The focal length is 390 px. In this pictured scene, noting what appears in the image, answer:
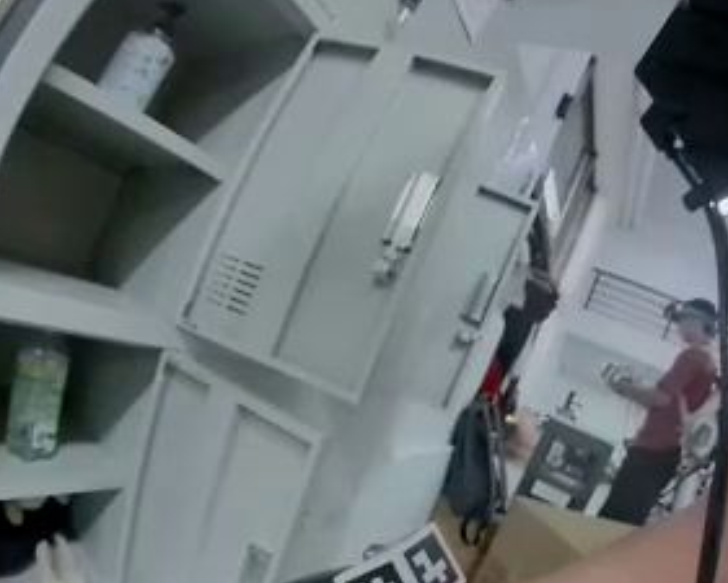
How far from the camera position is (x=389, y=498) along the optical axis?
3.296ft

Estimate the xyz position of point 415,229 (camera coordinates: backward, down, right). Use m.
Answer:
(-0.438, -0.068, 0.055)

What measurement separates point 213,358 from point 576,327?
6.370 m

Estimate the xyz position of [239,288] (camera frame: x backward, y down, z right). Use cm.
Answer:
(-48.3, -0.7, -14.8)

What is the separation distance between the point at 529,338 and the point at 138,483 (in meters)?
1.972

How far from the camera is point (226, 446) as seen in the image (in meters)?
0.452

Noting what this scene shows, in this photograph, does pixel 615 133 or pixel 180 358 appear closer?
pixel 180 358

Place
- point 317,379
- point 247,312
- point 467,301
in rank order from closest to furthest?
point 317,379
point 247,312
point 467,301

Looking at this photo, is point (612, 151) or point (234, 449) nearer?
point (234, 449)

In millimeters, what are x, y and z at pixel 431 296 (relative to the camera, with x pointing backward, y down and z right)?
(-713, 7, 120)

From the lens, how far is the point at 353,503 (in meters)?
0.946

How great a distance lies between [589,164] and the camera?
17.050 feet

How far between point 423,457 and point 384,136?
0.918 meters

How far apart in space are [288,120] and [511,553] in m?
1.232

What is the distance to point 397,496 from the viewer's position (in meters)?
1.036

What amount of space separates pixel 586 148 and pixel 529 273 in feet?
13.676

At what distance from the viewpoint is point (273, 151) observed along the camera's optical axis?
1.700 ft

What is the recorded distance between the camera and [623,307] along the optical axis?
5.573m

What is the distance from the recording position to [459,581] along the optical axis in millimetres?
267

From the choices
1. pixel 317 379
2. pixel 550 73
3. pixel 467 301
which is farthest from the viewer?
pixel 550 73

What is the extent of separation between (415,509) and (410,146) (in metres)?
1.144

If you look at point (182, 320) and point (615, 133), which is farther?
point (615, 133)

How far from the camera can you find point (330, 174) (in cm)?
48.1
